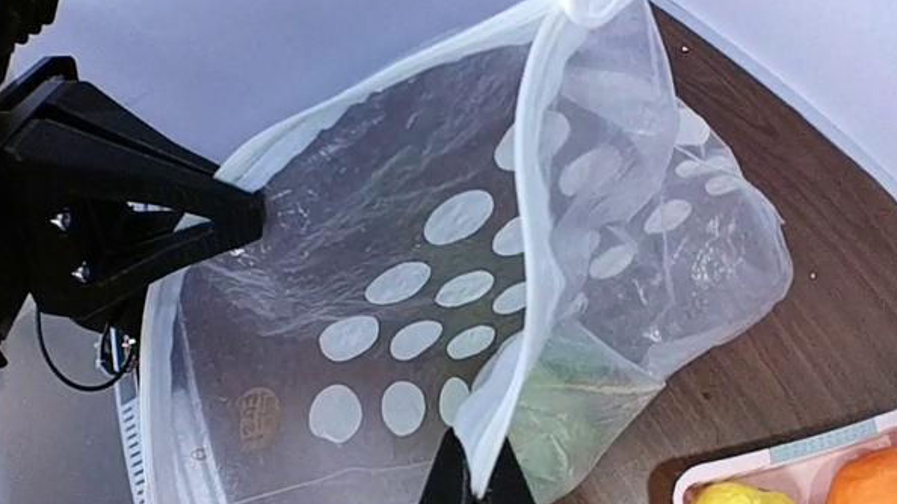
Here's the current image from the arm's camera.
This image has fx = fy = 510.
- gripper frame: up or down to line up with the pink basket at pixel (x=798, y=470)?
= down
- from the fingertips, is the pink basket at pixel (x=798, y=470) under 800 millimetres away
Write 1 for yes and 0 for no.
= 1
